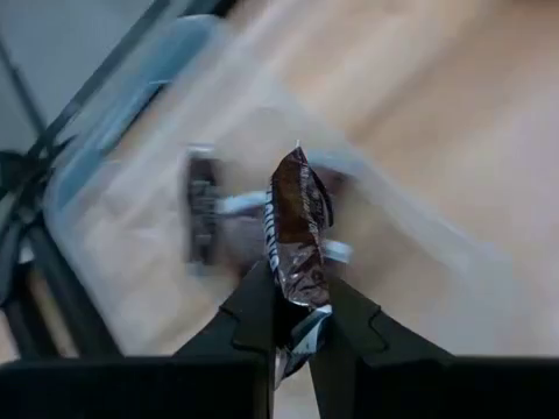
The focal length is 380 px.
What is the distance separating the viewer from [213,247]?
0.245 m

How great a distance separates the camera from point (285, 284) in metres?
0.081

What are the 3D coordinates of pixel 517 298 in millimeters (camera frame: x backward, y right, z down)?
(-190, 116, 43)

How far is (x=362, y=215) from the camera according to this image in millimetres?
222

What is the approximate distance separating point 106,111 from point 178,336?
0.180 meters

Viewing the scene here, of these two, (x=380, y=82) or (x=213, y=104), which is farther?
(x=213, y=104)

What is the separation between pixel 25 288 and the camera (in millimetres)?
303

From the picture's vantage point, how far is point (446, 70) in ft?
0.712

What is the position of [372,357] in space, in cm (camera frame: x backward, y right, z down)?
(-6.1, 1.5, 2.4)

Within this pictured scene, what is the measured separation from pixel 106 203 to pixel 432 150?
0.239m

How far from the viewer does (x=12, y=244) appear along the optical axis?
29.3cm

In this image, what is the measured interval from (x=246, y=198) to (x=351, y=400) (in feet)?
0.584

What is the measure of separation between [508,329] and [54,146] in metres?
0.351

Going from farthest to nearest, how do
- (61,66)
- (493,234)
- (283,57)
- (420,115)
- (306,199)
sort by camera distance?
1. (61,66)
2. (283,57)
3. (420,115)
4. (493,234)
5. (306,199)

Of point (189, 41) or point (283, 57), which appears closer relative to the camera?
point (283, 57)

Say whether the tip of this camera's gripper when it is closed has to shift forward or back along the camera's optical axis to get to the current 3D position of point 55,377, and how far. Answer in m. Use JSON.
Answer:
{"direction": "back", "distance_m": 0.076}

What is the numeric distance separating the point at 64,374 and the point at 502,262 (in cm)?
20.8

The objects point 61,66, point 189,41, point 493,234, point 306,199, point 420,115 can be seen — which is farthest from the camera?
point 61,66

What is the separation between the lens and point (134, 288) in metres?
0.273

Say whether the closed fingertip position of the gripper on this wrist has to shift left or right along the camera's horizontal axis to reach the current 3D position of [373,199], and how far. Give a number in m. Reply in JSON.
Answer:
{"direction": "right", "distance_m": 0.051}

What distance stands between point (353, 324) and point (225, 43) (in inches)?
9.97

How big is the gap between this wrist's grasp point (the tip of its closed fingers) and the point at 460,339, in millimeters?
131

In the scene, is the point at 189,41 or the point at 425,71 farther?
the point at 189,41

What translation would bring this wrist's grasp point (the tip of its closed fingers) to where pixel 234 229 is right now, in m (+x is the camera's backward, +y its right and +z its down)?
(-0.129, -0.032, -0.007)

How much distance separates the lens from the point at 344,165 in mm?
230

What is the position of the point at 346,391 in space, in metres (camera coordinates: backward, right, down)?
(-0.073, 0.013, 0.035)

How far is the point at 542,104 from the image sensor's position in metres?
0.198
